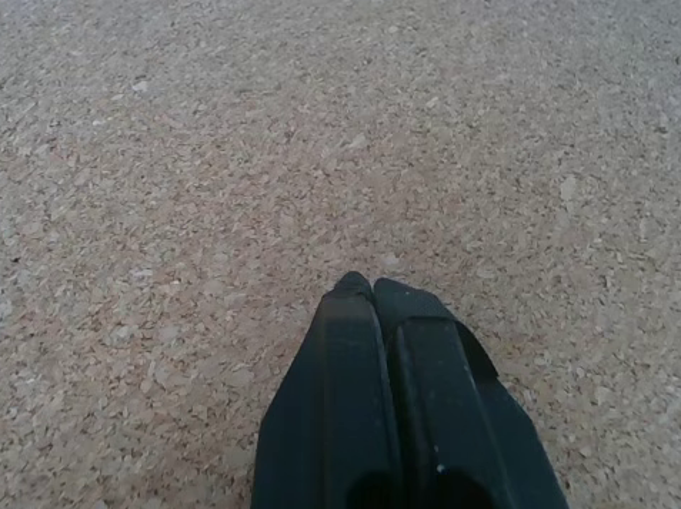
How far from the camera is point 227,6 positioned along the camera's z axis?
17.3 cm

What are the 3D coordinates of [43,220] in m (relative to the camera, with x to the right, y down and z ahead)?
(-0.063, -0.007, 0.118)

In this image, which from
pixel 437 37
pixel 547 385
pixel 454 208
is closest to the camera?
pixel 547 385

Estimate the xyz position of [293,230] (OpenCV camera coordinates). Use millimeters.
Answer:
(-10, -5, 118)

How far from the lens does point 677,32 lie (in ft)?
0.556

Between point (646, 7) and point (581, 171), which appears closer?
point (581, 171)

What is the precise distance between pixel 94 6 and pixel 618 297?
0.550ft

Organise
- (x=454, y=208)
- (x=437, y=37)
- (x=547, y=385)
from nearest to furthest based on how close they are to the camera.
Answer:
(x=547, y=385) → (x=454, y=208) → (x=437, y=37)

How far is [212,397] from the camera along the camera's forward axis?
95mm

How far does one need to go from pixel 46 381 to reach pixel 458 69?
4.95 inches

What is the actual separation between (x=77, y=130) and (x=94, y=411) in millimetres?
75

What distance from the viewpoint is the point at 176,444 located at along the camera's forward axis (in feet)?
0.295

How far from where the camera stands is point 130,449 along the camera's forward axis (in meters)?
0.089

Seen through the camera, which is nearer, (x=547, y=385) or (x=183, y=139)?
(x=547, y=385)

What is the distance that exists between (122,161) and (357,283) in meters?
0.066

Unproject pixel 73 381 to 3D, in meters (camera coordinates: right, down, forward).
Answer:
(-0.046, 0.022, 0.096)

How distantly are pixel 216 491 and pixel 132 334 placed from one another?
0.033m

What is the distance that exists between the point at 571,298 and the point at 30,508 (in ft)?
0.326

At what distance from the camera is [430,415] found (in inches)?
2.48

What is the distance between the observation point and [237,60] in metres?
0.155

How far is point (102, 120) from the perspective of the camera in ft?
0.454

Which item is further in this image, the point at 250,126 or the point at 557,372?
the point at 250,126

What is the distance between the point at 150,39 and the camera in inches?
6.33
